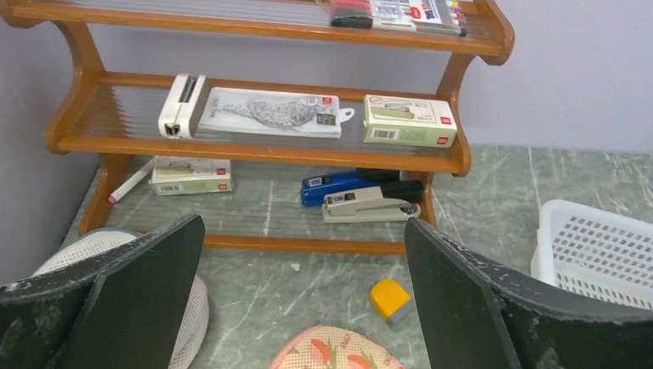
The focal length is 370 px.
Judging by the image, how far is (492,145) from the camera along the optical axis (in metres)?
0.720

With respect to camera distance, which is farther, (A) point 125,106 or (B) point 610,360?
(A) point 125,106

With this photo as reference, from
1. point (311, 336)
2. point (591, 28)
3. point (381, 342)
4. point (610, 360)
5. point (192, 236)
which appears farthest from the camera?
point (591, 28)

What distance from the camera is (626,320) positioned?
0.044 meters

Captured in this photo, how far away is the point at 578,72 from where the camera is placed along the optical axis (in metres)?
0.610

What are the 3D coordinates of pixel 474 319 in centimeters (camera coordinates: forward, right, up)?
(8.5, 3.4, -3.1)

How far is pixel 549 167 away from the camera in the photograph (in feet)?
2.284

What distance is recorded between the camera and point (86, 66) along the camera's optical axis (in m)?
0.450

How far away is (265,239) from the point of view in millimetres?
512

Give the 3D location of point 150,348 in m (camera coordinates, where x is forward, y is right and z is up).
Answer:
(0.103, -0.050, -0.046)

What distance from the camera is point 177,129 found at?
0.428 m

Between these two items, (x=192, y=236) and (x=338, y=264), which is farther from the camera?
(x=338, y=264)

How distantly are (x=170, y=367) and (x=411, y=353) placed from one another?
0.279 metres

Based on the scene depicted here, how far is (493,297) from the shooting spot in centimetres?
7.6

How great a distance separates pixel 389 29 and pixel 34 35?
0.430 metres

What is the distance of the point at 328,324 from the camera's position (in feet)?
1.535

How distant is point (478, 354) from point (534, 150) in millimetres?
749

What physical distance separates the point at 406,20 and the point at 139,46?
420mm

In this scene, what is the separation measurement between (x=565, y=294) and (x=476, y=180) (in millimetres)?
618

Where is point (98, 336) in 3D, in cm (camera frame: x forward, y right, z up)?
(7.8, -4.9, -3.3)

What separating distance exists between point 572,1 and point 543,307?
0.619m

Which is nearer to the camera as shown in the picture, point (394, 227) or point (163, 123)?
point (163, 123)

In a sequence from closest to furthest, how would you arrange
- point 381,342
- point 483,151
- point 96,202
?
1. point 381,342
2. point 96,202
3. point 483,151
